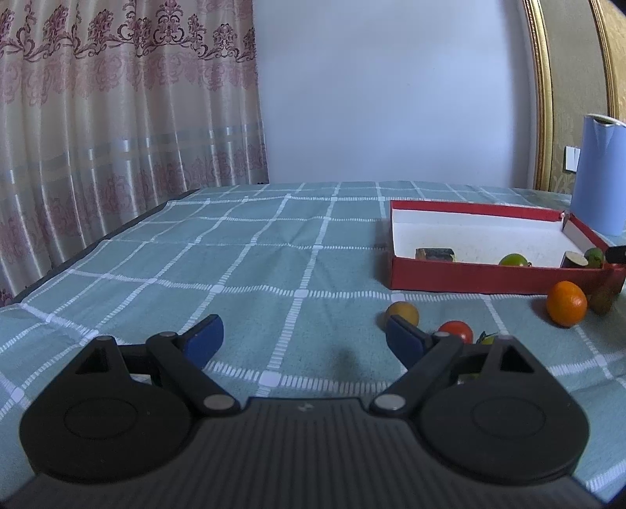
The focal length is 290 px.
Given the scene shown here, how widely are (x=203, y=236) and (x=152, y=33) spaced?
90.6cm

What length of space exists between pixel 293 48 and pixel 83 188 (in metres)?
1.03

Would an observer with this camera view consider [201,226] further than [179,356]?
Yes

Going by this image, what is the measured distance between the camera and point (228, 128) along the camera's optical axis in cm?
121.0

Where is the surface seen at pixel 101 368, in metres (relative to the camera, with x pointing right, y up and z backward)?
(-0.069, -0.041, -0.075)

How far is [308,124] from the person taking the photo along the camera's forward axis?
4.012 feet

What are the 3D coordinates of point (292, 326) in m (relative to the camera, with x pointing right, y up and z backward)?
(-0.010, -0.063, -0.229)

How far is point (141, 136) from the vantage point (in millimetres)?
836

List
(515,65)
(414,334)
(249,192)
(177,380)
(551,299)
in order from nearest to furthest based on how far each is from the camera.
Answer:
(177,380)
(414,334)
(551,299)
(249,192)
(515,65)

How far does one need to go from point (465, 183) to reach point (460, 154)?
0.12 m

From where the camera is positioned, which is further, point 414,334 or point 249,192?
point 249,192

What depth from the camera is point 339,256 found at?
1.108 ft

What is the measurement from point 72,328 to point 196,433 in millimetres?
269

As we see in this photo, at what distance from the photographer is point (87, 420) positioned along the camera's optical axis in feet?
0.14

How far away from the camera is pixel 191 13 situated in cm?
79.3

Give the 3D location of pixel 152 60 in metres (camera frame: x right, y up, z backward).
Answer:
(-0.545, 0.666, -0.776)

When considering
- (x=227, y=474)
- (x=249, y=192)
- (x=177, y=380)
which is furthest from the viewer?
(x=249, y=192)

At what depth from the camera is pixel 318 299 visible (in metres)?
0.26

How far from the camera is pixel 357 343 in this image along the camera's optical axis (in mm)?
206

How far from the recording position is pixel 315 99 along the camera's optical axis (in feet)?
3.81

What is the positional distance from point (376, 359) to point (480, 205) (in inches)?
12.54

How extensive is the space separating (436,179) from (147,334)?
1.15m

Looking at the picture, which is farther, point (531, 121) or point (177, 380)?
point (531, 121)
